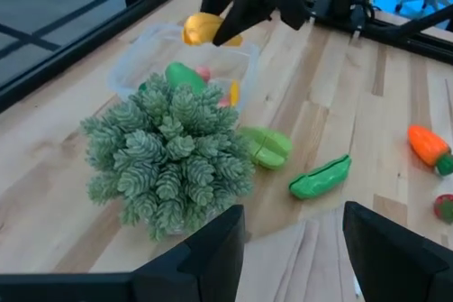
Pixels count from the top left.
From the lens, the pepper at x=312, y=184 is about 34.9 centimetres away.
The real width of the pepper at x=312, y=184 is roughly 3.1 centimetres.
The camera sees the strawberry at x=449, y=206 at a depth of 36.5 centimetres.
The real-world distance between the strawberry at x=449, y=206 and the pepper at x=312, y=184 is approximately 18.0 centimetres.
